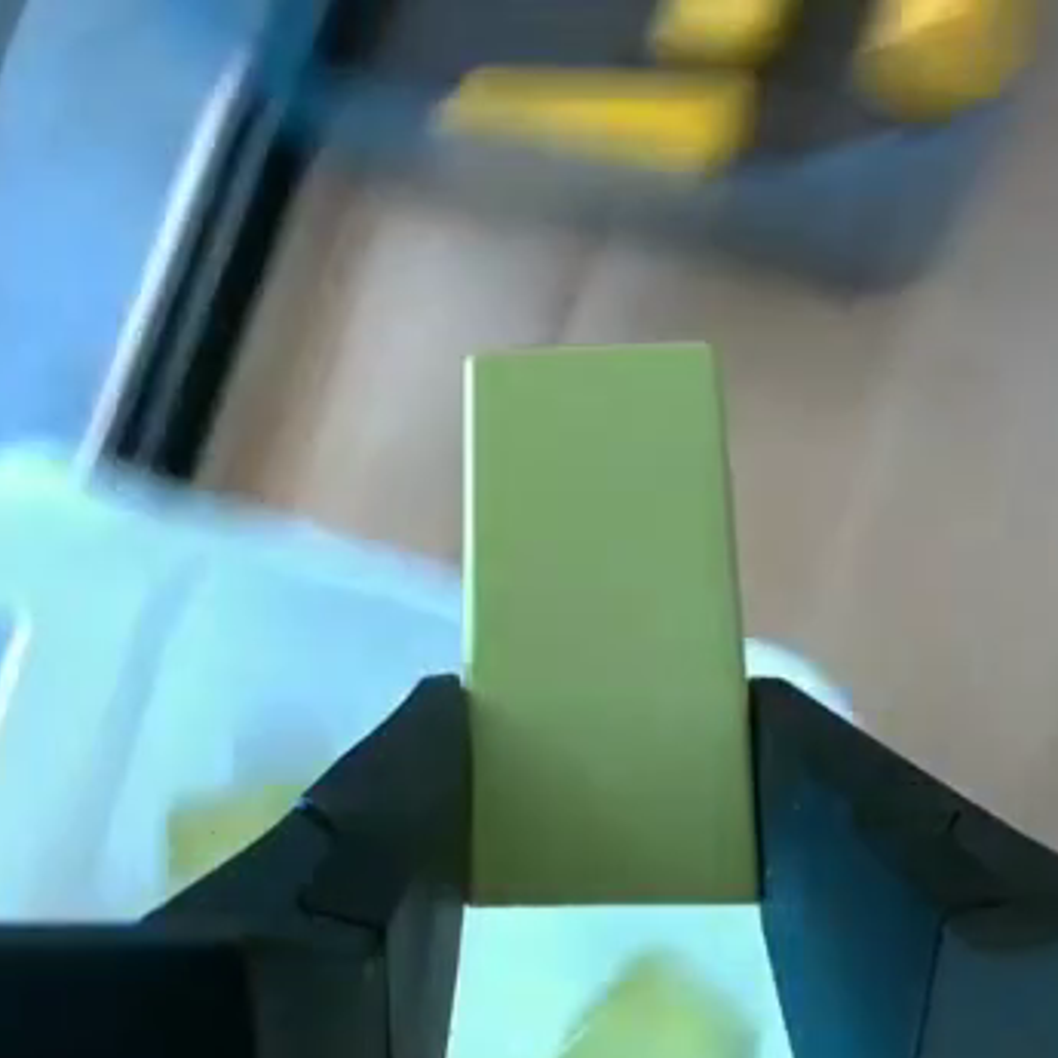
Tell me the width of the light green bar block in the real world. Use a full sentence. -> The width across the light green bar block works out to 2.8 centimeters.
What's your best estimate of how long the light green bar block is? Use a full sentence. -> The estimate for the length of the light green bar block is 6.2 centimeters.
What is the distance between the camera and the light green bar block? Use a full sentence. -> The depth of the light green bar block is 10.2 centimeters.
